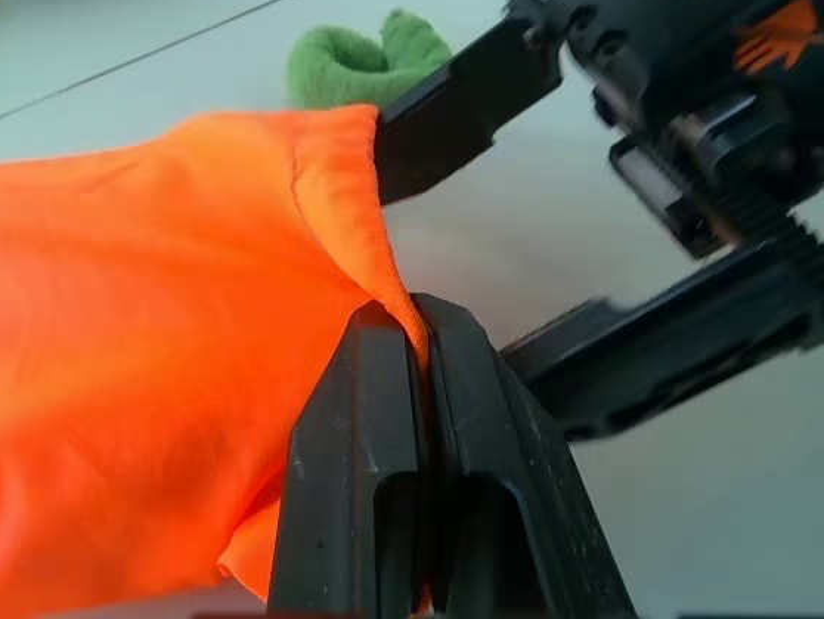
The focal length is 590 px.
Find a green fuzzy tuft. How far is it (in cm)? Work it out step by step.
Location: (337, 68)
Opposite edges: (287, 81), (446, 45)
Size in the image = sqrt((446 - 287)^2 + (81 - 45)^2) = 163 px
True size ≈ 6.7 cm
Distance from the camera = focal length * true size / size in the image = 590 * 6.7 / 163 = 24.3 cm
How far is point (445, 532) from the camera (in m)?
0.065
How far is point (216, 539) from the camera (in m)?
0.098
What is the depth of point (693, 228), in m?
0.111
